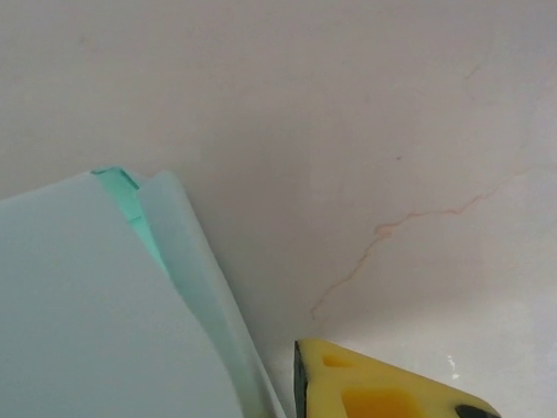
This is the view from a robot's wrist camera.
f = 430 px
depth reading for the spot at [207, 52]: 10.3 cm
camera depth of the spot at [491, 368]: 11.9 cm
the spot at [249, 334] camera distance: 11.2 cm
straight-line distance the spot at [108, 4] to the spot at [162, 228]: 5.4 cm
distant one of the spot at [162, 228], the spot at [223, 414]: the spot at [162, 228]
distance between the spot at [223, 414] and the spot at [491, 368]: 8.8 cm
the spot at [532, 122] observed depth: 11.0 cm
